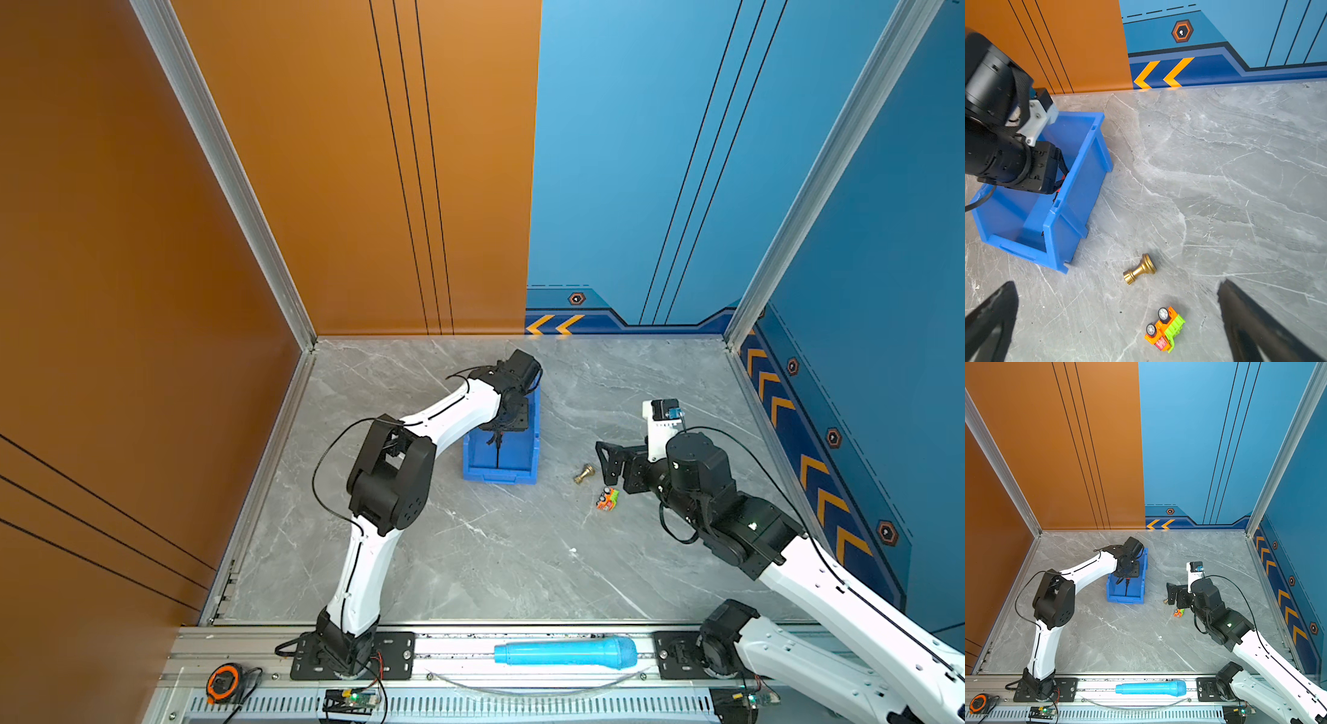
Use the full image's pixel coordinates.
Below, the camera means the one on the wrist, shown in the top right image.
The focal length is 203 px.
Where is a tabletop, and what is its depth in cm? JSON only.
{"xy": [1274, 187], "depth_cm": 33.2}
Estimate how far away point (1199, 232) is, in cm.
32.1
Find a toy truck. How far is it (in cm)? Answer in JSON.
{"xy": [1165, 329], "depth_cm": 24.5}
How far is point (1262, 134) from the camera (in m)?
0.40
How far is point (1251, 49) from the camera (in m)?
0.46
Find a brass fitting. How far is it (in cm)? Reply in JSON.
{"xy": [1140, 268], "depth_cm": 29.5}
